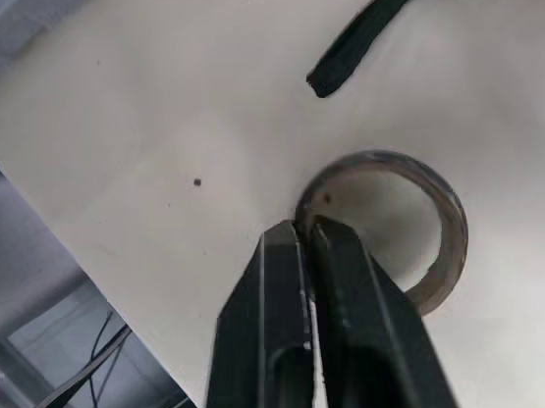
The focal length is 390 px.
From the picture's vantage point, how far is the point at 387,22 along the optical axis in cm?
9.8

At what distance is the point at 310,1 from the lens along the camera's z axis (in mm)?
98

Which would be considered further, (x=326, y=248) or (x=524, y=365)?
(x=524, y=365)

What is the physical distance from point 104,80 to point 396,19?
77 millimetres

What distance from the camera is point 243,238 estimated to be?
105mm

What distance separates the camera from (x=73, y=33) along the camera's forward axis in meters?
0.098

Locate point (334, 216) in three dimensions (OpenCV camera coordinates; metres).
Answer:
(0.016, 0.003, 0.103)

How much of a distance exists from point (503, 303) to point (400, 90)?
61mm

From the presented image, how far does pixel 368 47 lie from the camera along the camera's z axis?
99 millimetres

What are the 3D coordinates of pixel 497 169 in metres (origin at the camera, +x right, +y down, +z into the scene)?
(0.057, -0.009, 0.099)

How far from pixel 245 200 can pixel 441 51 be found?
0.063 metres

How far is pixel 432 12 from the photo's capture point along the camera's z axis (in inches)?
3.85

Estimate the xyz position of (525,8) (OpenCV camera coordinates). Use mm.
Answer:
(64, -49, 97)

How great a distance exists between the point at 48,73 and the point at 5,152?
0.026m

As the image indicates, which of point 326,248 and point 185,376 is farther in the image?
point 185,376

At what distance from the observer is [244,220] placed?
10.5 cm

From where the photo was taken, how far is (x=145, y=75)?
101mm

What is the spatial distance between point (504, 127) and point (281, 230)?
0.063 meters

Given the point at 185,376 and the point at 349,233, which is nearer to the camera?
the point at 349,233

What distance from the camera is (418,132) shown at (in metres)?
0.099

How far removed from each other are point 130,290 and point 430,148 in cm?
9.1
